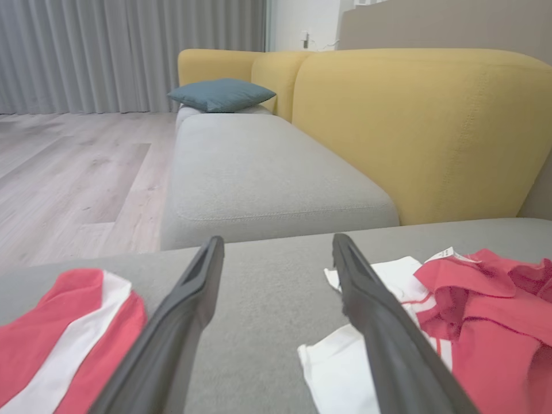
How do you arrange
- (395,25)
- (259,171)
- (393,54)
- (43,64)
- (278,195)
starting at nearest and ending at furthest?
(278,195) < (259,171) < (393,54) < (395,25) < (43,64)

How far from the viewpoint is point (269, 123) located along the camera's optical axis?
1307mm

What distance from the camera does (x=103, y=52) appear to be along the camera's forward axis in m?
2.98

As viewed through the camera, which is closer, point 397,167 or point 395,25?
point 397,167

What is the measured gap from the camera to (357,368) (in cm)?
23.5

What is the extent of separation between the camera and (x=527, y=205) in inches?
28.51

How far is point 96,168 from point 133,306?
1714mm

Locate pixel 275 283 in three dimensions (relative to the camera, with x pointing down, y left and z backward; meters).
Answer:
(0.094, 0.000, -0.344)

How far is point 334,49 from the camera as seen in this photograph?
1.72 m

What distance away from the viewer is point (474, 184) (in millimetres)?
625

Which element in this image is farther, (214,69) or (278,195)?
(214,69)

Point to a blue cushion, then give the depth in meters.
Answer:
(221, 94), 1.567 meters

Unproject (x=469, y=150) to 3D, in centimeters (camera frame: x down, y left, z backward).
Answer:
(-12.0, -40.9, -58.9)

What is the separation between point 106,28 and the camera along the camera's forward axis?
2908 mm

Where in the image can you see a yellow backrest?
(425,126)

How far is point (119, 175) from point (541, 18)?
1.83 meters

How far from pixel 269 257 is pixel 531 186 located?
728 mm

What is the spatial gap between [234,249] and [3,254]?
3.362 ft

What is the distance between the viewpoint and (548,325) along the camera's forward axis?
0.750 ft
